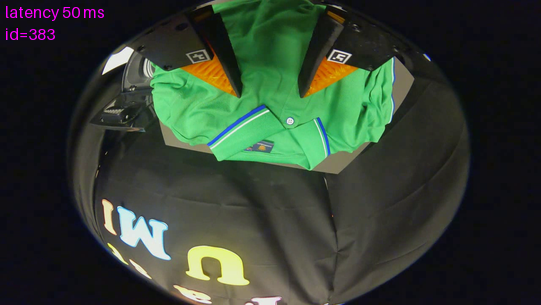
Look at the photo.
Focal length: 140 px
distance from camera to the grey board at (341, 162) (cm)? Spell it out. twenty-eight centimetres
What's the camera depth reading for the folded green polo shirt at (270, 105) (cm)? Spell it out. sixteen centimetres
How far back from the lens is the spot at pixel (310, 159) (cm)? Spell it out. twenty-one centimetres
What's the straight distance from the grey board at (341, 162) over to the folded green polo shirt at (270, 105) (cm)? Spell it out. twenty-three centimetres
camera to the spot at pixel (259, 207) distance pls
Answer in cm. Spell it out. sixty-four centimetres
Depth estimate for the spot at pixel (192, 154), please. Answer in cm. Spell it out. seventy-seven centimetres
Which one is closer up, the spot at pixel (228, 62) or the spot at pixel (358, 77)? the spot at pixel (228, 62)
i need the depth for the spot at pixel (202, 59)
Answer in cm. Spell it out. six centimetres
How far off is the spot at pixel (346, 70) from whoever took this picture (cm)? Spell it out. eight centimetres
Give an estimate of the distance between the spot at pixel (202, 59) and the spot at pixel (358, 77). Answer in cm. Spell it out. fifteen centimetres
